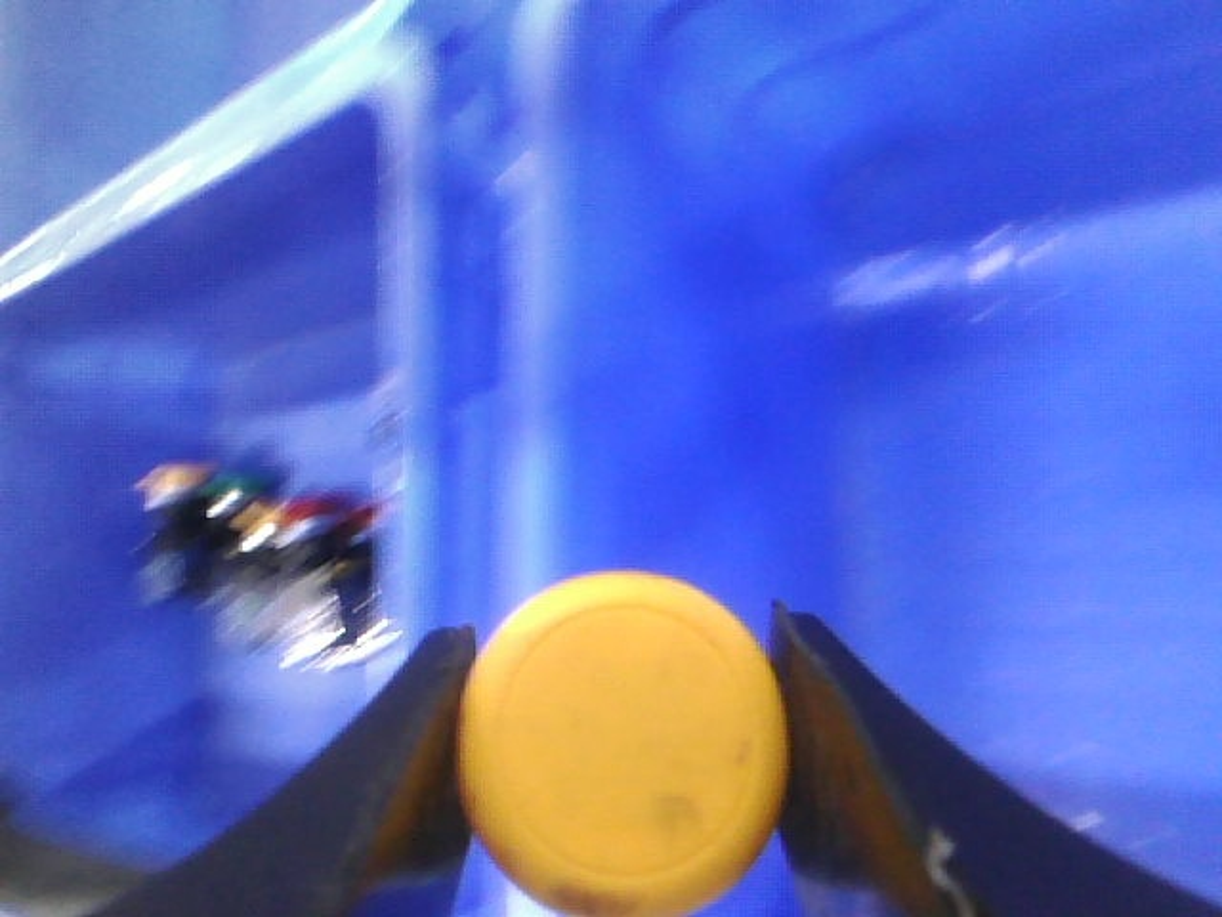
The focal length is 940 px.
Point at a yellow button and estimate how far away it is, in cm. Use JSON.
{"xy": [625, 753], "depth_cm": 10.0}
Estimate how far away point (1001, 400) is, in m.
0.32
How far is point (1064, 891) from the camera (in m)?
0.06
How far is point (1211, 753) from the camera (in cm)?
27.4
